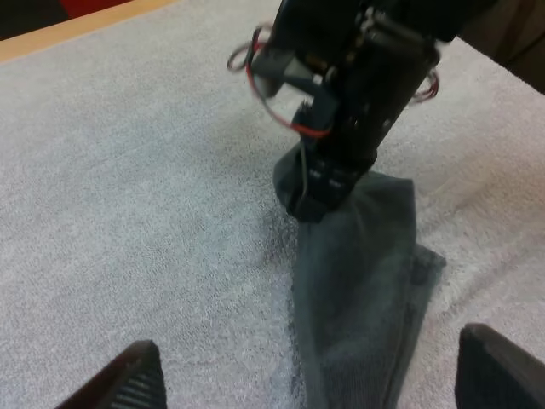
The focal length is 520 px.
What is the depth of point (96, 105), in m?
0.503
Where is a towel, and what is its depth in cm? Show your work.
Location: (358, 290)
Edges: (293, 290), (431, 291)
Size in pixels = sqrt((431 - 293)^2 + (291 - 290)^2) = 138 px
Real size: about 12.2 cm
Depth = focal length * real size / size in pixels = 520 * 12.2 / 138 = 46.0 cm
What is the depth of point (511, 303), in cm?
45.9
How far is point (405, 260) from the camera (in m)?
0.464
